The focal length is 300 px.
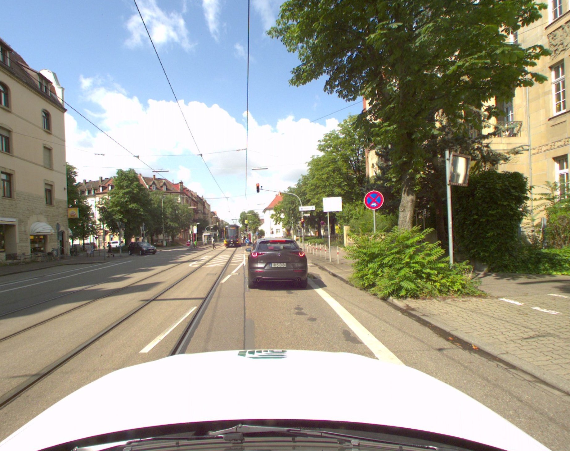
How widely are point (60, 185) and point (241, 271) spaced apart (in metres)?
25.9

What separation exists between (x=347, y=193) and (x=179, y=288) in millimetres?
29418

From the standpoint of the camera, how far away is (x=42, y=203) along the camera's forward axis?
25471 mm

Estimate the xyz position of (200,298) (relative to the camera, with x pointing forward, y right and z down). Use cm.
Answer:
(744, -218, 183)

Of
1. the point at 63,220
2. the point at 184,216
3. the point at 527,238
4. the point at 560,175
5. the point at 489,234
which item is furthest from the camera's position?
the point at 184,216

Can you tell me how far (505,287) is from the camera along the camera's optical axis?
7.74 metres

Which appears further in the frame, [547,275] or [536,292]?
[547,275]

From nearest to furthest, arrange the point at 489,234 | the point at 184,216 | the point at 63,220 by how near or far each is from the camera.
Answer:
the point at 489,234, the point at 63,220, the point at 184,216

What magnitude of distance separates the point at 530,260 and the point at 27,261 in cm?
3181

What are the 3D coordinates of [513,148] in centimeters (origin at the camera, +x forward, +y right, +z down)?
(1393, 964, -322)

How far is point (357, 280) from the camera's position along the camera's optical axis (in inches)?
378

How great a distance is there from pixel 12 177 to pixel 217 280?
23011 millimetres

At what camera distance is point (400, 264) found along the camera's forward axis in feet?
25.3

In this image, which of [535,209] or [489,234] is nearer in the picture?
[489,234]

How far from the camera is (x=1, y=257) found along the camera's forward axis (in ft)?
67.0

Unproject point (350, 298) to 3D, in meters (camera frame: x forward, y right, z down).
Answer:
(7.50, 1.55, 1.78)

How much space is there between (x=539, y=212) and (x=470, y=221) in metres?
7.20

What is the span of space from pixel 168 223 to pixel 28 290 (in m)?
58.6

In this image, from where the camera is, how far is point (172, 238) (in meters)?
72.7

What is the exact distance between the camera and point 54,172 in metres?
27.5

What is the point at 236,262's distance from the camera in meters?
18.2

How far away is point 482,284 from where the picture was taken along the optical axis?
8.20 metres

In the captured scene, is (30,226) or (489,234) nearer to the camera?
(489,234)
